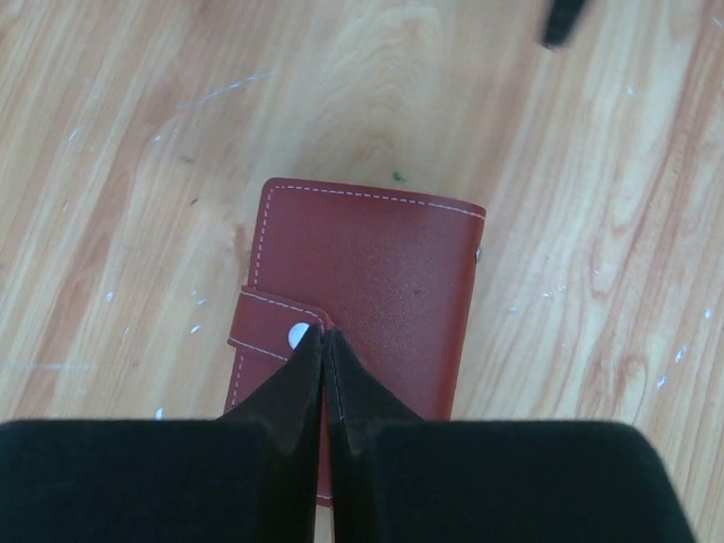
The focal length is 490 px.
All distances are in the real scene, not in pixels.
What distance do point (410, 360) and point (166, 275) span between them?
4.13 inches

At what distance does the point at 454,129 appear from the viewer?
0.190 metres

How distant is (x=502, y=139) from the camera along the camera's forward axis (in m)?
0.187

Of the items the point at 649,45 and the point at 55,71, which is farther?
the point at 55,71

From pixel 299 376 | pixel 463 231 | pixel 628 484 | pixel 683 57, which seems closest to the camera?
pixel 628 484

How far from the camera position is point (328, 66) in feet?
0.651

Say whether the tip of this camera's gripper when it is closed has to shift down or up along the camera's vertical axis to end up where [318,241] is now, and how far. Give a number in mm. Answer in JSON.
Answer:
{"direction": "up", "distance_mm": 30}

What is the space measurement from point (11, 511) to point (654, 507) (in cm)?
4.1

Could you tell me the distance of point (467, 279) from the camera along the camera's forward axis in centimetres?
15.8

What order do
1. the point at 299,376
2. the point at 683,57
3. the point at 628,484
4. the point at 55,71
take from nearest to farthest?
the point at 628,484 → the point at 299,376 → the point at 683,57 → the point at 55,71

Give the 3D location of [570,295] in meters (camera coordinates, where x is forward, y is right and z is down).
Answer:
(0.177, 0.073, 0.009)

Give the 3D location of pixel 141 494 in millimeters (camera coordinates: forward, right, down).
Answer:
(30, -14, 14)

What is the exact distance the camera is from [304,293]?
15.9 centimetres

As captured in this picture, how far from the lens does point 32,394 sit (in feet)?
0.626

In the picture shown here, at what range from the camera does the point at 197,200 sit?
19.6 cm

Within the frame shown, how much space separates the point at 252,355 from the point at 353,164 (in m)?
0.083

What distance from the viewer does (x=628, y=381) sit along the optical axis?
0.171 meters

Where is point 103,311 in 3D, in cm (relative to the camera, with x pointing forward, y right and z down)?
(19.3, -10.6, 1.6)

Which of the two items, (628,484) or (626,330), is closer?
(628,484)

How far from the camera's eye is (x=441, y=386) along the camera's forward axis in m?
0.153

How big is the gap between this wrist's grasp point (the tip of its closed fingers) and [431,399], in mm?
38

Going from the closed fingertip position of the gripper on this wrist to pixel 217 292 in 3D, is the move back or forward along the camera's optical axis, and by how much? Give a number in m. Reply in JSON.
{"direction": "forward", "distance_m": 0.041}

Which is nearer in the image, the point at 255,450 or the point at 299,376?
the point at 255,450

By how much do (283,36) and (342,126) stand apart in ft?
0.158

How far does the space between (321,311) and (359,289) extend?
0.046 ft

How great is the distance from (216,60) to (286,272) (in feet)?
0.347

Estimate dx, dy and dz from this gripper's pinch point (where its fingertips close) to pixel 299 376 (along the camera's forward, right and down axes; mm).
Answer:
(-46, -3, 2)
